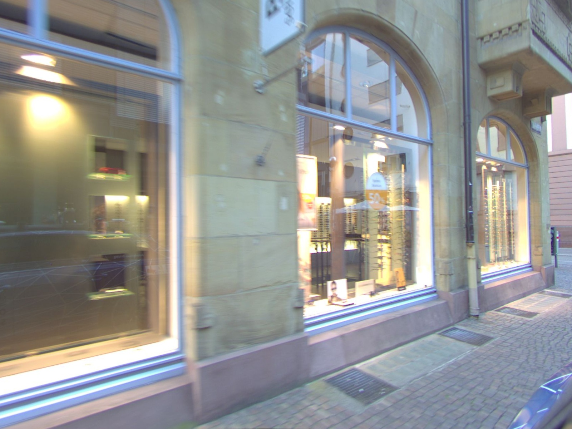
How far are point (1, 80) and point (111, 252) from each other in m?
1.32

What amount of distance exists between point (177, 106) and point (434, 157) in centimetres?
396

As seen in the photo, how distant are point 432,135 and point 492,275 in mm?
2920

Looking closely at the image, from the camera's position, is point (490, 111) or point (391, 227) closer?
point (391, 227)

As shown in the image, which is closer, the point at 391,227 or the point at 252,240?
the point at 252,240

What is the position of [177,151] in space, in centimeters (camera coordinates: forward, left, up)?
(273, 85, 47)

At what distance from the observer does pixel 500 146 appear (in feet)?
30.2

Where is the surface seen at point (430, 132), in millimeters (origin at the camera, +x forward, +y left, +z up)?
(5311, -2108, 1165)

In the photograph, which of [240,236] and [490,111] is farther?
[490,111]

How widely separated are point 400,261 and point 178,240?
3.66 meters

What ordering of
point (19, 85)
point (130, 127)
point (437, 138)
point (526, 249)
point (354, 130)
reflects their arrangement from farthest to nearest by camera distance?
point (526, 249), point (437, 138), point (354, 130), point (130, 127), point (19, 85)

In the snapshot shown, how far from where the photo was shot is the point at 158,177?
286cm

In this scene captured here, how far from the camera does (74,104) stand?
8.28 ft

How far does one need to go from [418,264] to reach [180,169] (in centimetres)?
413

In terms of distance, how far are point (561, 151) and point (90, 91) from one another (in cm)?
2267

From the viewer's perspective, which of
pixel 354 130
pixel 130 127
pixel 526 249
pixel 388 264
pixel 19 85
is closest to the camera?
pixel 19 85

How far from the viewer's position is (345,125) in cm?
422

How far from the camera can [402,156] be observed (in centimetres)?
547

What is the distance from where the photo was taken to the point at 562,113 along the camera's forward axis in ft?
62.0

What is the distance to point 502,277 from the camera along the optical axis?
6.74 m

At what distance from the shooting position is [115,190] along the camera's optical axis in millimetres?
2695

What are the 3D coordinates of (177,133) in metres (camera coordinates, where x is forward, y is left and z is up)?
(2.67, 0.83, 0.59)

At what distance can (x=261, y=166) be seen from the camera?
9.73ft
